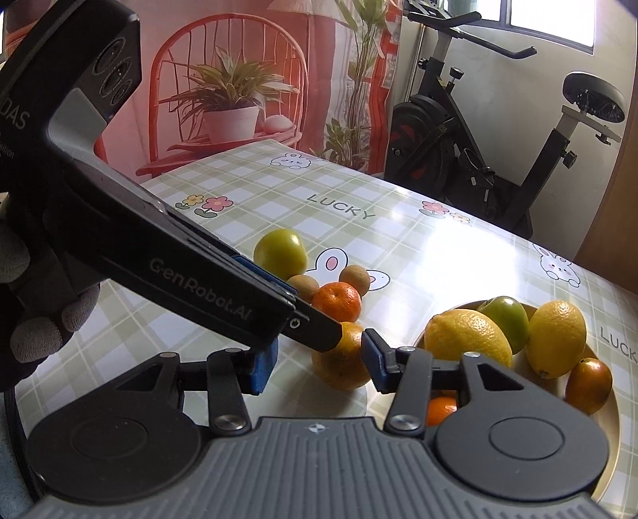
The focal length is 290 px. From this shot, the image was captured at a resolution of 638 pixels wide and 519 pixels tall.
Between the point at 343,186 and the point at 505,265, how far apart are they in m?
0.254

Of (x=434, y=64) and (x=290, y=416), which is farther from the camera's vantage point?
(x=434, y=64)

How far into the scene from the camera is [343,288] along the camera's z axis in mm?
220

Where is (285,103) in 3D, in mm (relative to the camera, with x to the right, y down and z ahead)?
(-79, -417, 698)

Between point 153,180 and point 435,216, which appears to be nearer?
point 435,216

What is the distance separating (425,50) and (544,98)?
693 mm

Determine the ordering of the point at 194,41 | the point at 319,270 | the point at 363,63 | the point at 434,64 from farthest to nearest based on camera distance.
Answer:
the point at 434,64 > the point at 363,63 > the point at 194,41 > the point at 319,270

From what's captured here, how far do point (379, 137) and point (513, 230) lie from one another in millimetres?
633

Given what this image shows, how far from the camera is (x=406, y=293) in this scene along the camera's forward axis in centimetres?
26.1

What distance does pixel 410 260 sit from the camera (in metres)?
0.299

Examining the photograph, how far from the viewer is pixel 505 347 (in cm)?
14.7

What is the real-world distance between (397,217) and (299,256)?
7.03 inches

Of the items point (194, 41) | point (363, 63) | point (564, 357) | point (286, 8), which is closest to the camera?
point (564, 357)

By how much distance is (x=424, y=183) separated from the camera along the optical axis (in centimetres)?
116.2

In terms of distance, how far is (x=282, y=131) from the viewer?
0.732m

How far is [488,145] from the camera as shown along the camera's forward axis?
3.619 feet

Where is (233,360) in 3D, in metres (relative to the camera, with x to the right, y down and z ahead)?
(-0.027, 0.032, 0.090)

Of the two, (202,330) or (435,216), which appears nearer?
(202,330)

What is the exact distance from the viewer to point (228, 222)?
341 mm

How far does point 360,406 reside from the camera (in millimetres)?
176

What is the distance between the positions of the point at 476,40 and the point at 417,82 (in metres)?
0.452

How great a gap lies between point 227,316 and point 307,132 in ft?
2.720

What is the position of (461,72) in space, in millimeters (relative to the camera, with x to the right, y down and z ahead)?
(534, -697, 832)
